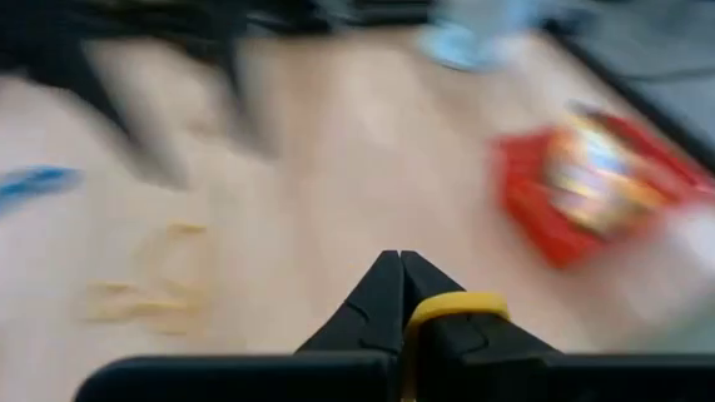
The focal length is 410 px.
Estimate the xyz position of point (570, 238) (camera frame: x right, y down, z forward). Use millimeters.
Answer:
(160, 28, 301)

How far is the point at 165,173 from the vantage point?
1.199ft

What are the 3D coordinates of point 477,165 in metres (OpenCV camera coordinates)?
(0.120, -0.035, 0.403)

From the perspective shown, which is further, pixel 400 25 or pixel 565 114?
pixel 400 25

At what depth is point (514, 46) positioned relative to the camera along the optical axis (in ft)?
1.895

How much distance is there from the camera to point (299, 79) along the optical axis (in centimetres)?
48.1

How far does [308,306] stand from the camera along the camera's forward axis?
0.954 ft

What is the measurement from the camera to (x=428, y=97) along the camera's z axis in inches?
18.78

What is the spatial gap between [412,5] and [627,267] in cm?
46.6

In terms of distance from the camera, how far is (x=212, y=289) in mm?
293

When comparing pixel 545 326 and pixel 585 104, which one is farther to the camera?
pixel 585 104

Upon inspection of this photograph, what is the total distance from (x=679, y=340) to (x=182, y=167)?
16.73 inches

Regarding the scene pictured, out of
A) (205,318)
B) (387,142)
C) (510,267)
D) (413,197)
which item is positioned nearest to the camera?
(205,318)

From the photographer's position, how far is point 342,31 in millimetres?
567

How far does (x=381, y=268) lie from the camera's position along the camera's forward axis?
0.302ft

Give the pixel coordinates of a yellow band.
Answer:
[453, 308]

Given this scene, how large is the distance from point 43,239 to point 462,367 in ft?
1.174

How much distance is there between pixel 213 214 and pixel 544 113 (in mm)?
382
